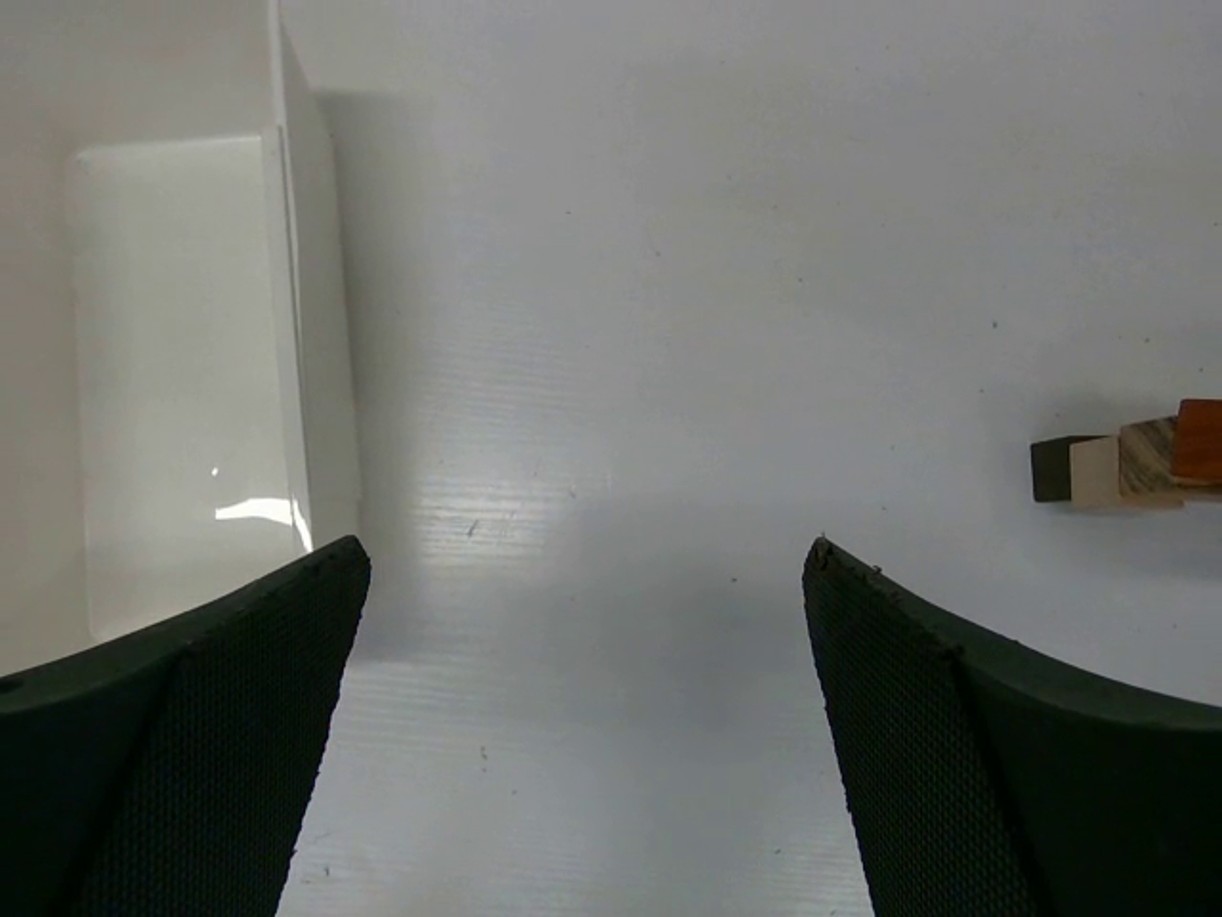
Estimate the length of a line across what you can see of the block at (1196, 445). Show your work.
Real size ≈ 3.2 cm
Edge pixels: (1196, 400), (1196, 484)
Size in the image = 484 - 400 = 84 px
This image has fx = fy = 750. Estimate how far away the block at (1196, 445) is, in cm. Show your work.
Depth = focal length × real size / size in the image = 750 × 3.2 / 84 = 28.6 cm
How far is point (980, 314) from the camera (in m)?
0.38
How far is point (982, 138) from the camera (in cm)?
38.9
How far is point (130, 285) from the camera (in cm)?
35.3
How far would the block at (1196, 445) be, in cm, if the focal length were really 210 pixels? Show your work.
Depth = focal length × real size / size in the image = 210 × 3.2 / 84 = 8.0 cm
